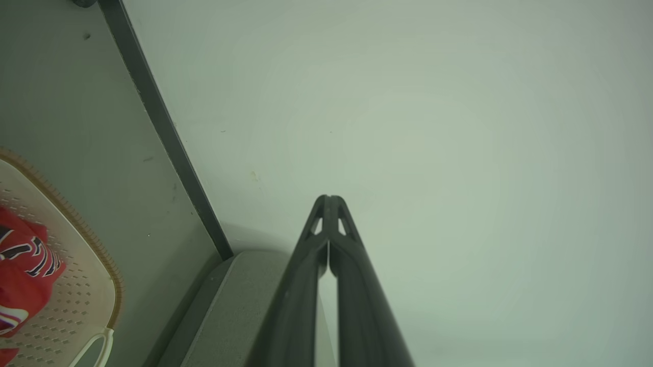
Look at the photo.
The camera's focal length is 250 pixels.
Operator: Judging from the image, how far is the spot at pixel (68,124) from the spot at pixel (346,25)? Measure in mm. Reply in plain English.
Robot: Approximately 504 millimeters.
Operator: The spot at pixel (439,210) to the spot at pixel (210,290), how far? Measure in mm. Reply in plain English.
Robot: The distance is about 621 millimeters.
Operator: Find the distance between the spot at pixel (439,210) and the camera. Measure in mm. Reply in plain English.
Robot: The depth is 632 millimeters.
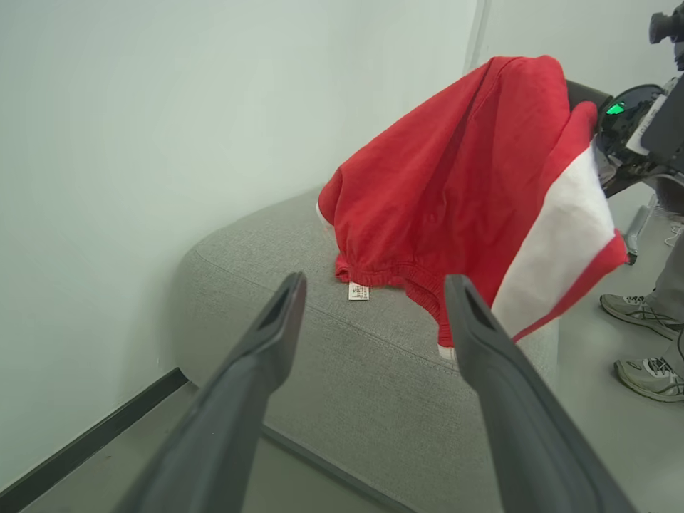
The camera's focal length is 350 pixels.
Operator: Judging from the image, how far is the spot at pixel (40,108) from the spot at pixel (118,232)? Measure in mm. Reply in plain English.
Robot: Approximately 171 millimeters.
Operator: The spot at pixel (124,369) to the spot at pixel (12,256), how far? Measure in mm. Reply in plain English.
Robot: The distance is about 254 millimeters.
Operator: Find the distance between the spot at pixel (173,407) and the camera. Measure in mm. Reply in plain English.
Robot: The depth is 633 millimeters.
